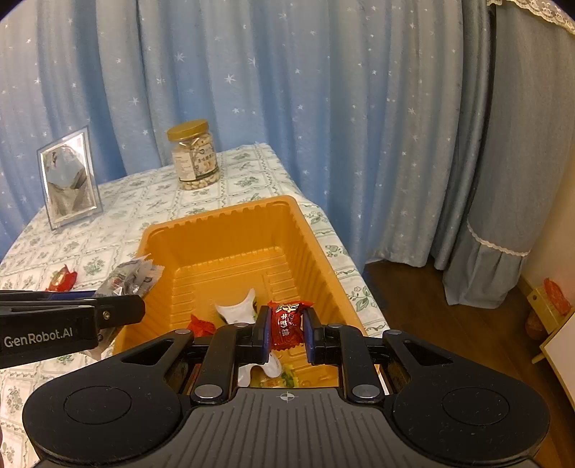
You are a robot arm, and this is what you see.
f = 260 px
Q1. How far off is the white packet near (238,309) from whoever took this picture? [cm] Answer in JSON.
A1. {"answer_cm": 27.3}

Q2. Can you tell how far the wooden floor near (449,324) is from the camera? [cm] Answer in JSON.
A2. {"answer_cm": 105.9}

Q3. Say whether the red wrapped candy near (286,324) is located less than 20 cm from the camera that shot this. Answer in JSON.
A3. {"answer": true}

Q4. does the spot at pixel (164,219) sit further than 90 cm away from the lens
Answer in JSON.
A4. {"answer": false}

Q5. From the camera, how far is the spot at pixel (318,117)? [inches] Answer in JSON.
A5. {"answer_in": 32.8}

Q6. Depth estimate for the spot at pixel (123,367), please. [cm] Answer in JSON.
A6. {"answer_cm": 6.0}

